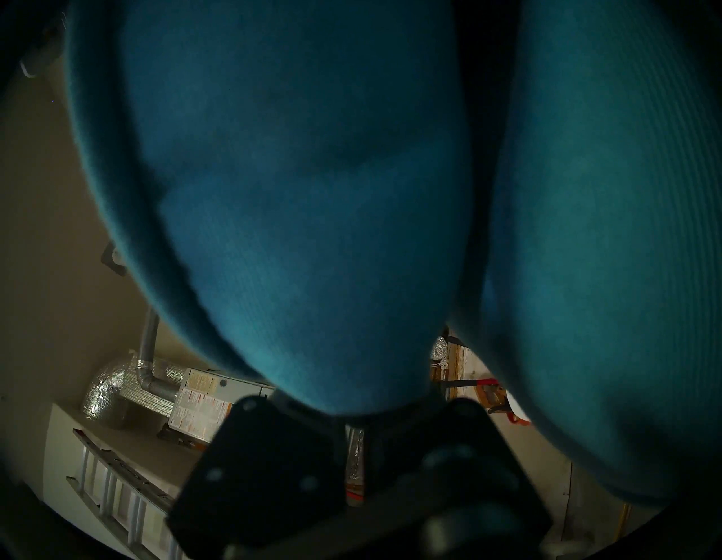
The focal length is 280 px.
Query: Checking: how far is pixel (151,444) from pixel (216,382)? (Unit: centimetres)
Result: Somewhere around 95.2 centimetres.
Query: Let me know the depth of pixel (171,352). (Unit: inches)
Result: I'd say 88.3 inches.
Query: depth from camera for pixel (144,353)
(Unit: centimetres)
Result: Maybe 157.6 centimetres.
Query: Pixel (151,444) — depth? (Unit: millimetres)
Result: Somewhere near 1632 millimetres.
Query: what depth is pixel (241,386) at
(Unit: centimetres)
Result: That's 138.4 centimetres.
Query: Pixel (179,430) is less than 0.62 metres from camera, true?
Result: No.
